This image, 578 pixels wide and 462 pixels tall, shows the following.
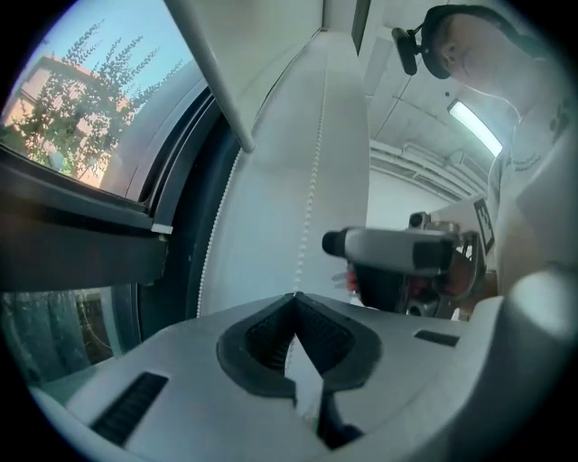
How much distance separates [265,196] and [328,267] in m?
0.145

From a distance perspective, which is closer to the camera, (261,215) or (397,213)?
(261,215)

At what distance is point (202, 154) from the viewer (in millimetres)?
184

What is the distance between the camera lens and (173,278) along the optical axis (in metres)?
0.161

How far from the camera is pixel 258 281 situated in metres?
0.195

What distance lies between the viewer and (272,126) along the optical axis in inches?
9.24

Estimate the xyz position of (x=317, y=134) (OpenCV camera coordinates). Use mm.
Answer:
(50, -176, 221)

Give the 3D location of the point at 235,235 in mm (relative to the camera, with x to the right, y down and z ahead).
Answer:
(-87, 9, 205)

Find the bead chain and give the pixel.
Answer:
(312, 189)

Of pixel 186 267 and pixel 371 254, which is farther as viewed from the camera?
pixel 186 267

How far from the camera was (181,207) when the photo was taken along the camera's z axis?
0.172 metres

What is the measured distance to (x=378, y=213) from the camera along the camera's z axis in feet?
5.576

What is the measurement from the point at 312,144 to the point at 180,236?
0.263m

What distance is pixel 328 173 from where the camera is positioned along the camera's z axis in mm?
209

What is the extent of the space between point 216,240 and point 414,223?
27.3 centimetres

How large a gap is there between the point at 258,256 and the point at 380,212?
2008 millimetres

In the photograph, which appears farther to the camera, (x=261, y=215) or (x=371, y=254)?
(x=261, y=215)

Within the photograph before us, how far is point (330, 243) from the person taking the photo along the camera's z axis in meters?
0.107
